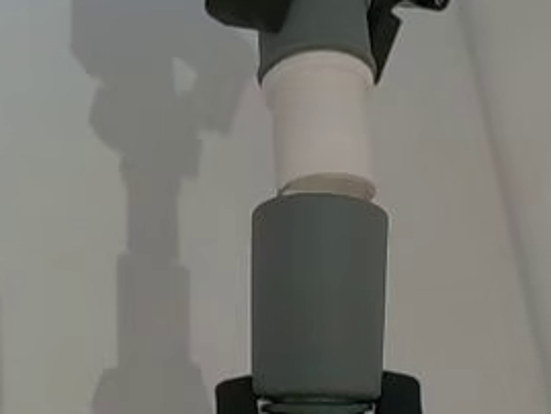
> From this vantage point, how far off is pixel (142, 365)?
around 26.5 cm
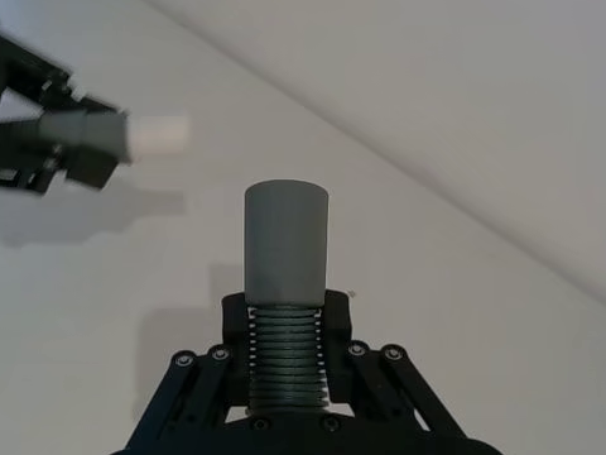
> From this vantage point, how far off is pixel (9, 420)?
around 24.7 cm
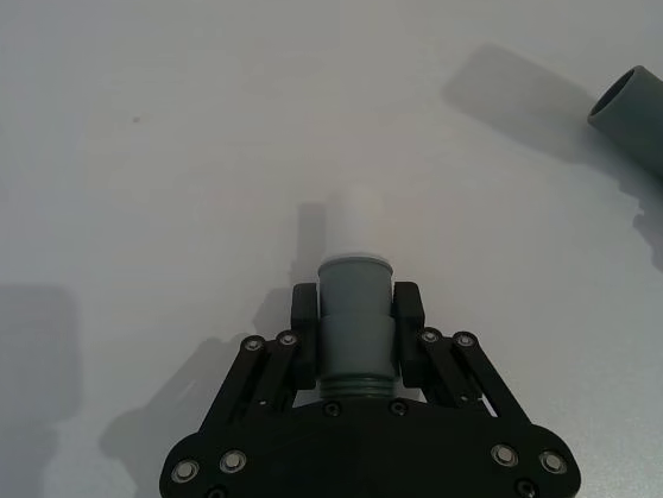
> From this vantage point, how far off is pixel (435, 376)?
around 13.1 cm
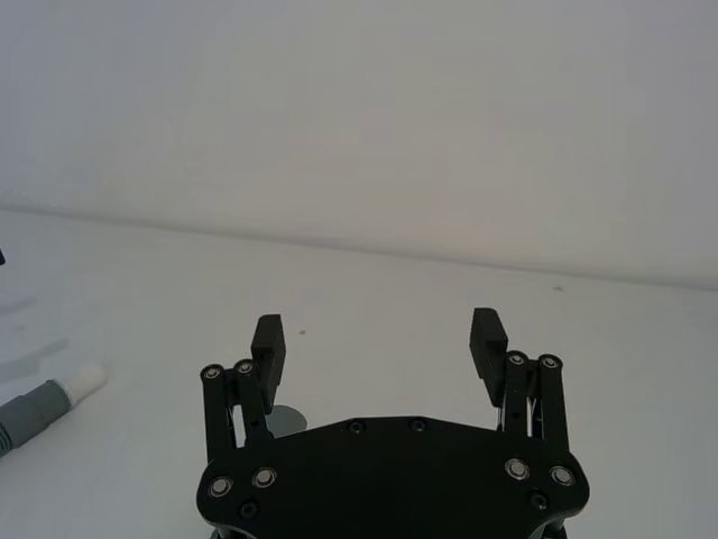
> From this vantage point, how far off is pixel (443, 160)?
around 44.0 cm
